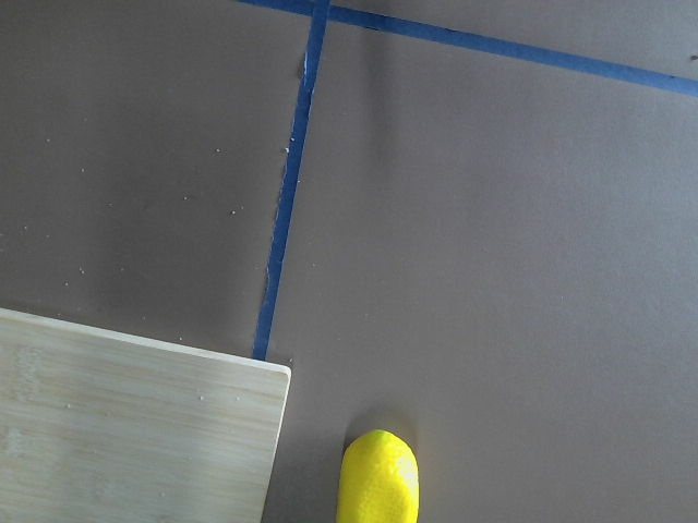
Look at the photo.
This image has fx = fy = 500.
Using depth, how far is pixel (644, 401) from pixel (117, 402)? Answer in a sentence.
The estimated distance from pixel (117, 402) to pixel (644, 401) is 37 cm.
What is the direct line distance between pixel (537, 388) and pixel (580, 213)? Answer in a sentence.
A straight line from pixel (537, 388) to pixel (580, 213) would be 13 cm long.
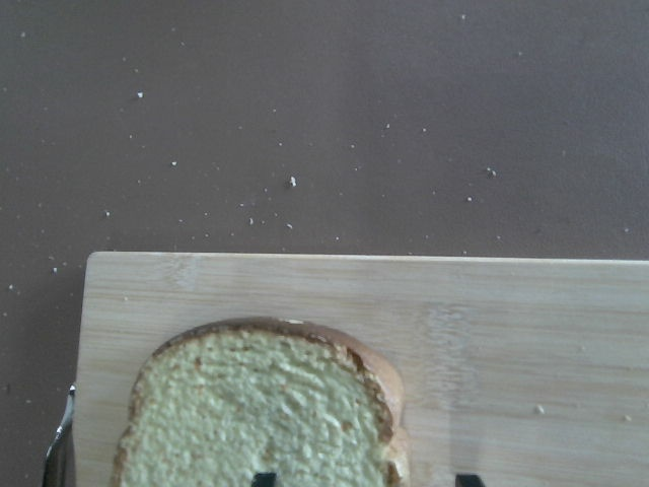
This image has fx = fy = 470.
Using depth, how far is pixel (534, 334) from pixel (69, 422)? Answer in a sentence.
The estimated distance from pixel (69, 422) to pixel (534, 334) is 21 cm.
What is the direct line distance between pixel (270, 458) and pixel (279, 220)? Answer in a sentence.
A straight line from pixel (270, 458) to pixel (279, 220) would be 10 cm long.
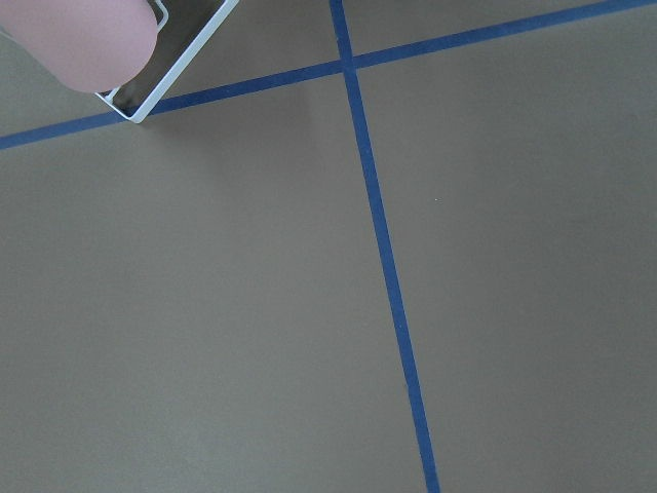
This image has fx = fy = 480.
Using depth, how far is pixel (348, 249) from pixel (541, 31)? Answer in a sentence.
The estimated distance from pixel (541, 31) to pixel (348, 249) is 22 cm.
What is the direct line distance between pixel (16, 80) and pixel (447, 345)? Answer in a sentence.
A straight line from pixel (16, 80) to pixel (447, 345) would be 41 cm long.
